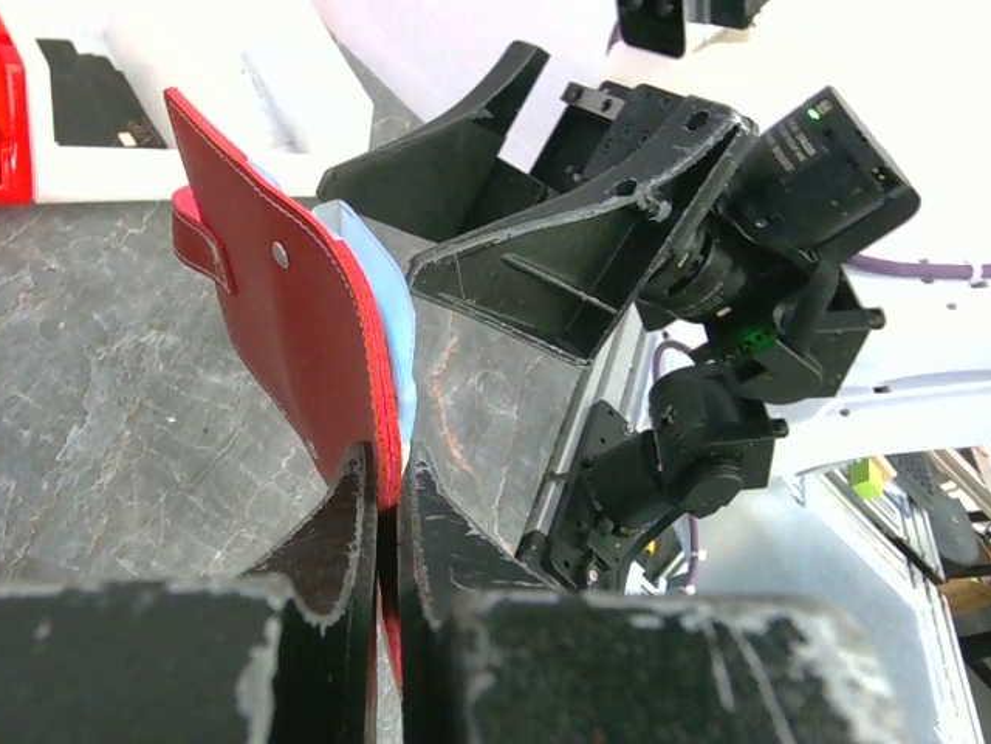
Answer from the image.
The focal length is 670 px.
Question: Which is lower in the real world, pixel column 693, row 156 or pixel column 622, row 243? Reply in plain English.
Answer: The one that's lower is pixel column 622, row 243.

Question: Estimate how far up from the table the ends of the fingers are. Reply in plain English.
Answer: The fingertips are 21.1 cm off the table.

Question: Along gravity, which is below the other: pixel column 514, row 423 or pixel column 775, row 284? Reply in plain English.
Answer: The one that's lower is pixel column 514, row 423.

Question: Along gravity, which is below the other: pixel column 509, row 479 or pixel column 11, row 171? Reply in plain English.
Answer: The one that's lower is pixel column 509, row 479.

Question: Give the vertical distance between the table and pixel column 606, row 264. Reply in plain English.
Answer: Measured up from the table, pixel column 606, row 264 is at 21.9 cm.

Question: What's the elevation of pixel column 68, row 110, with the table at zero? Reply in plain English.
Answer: Pixel column 68, row 110 is 1.5 cm above the table.

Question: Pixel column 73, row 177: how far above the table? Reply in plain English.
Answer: Pixel column 73, row 177 is 3.8 cm above the table.

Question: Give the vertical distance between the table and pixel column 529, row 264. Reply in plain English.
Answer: Pixel column 529, row 264 is 20.9 cm above the table.

